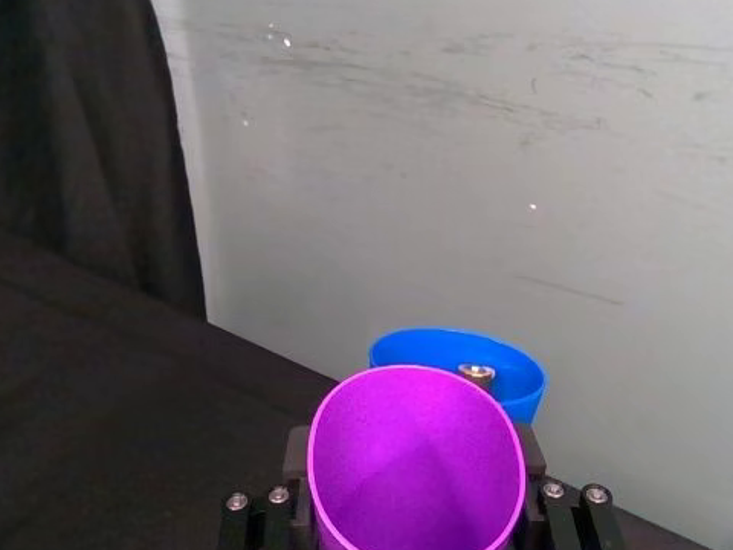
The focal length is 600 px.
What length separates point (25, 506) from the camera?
15.11 inches

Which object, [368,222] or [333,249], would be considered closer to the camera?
[368,222]

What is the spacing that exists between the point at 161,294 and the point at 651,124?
71.7 centimetres

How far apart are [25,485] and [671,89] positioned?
58.3 cm

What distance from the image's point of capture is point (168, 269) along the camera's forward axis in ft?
2.996

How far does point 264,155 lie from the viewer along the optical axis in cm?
81.7

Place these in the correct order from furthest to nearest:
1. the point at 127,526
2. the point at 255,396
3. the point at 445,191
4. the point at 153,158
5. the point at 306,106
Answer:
the point at 153,158
the point at 306,106
the point at 445,191
the point at 255,396
the point at 127,526

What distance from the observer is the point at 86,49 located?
2.383ft

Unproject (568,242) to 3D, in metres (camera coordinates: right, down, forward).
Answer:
(0.213, -0.035, 0.632)

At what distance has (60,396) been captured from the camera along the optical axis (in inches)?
18.44

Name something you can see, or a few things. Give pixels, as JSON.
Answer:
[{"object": "purple cup", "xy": [413, 472]}]

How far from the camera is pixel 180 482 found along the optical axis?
1.310 ft

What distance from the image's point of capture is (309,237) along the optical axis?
0.846 m

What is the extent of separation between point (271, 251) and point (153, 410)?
47.2 cm

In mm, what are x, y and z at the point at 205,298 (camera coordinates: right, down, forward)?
(-269, 39, 1005)

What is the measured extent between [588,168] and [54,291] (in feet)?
1.774

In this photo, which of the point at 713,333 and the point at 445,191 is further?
the point at 445,191

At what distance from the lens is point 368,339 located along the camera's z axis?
2.881 feet
